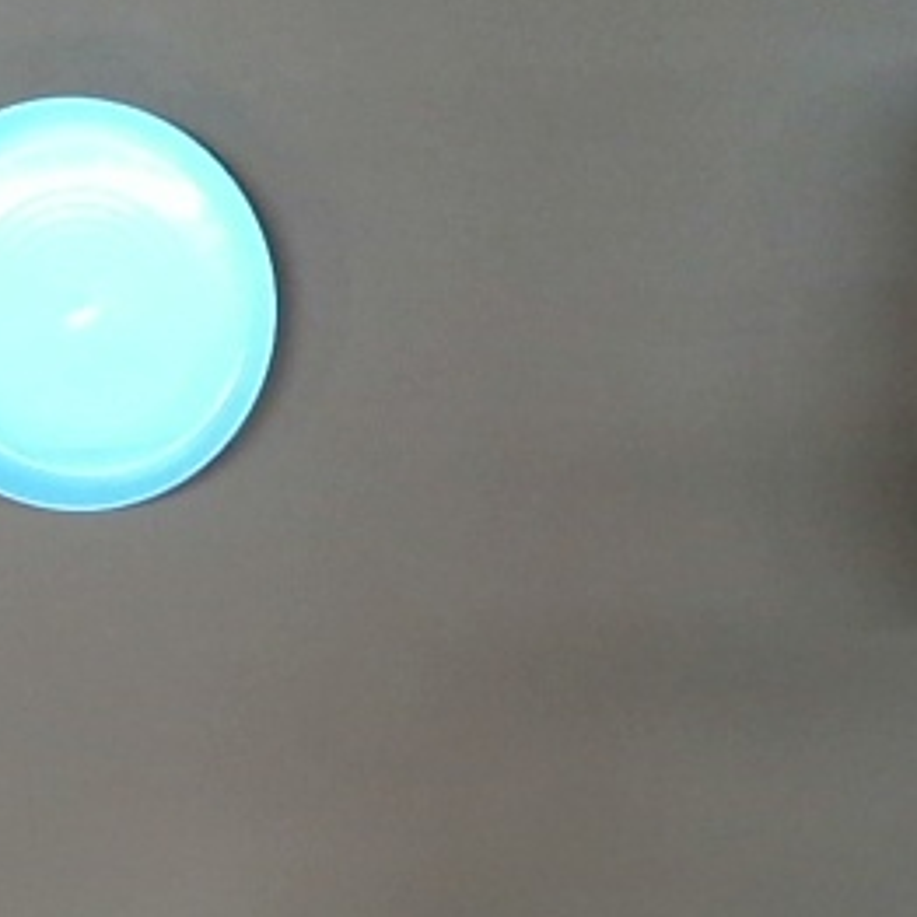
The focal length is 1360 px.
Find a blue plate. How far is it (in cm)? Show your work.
Position in the image: (78, 302)
Opposite edges: (75, 99), (75, 512)
Span in pixels = 512 - 99 = 413 px
Real span: about 18.6 cm
Distance from the camera = focal length * real span / span in pixels = 1360 * 18.6 / 413 = 61.2 cm
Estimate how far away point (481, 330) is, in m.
0.625
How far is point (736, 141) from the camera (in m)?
0.601
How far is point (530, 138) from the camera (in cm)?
60.6
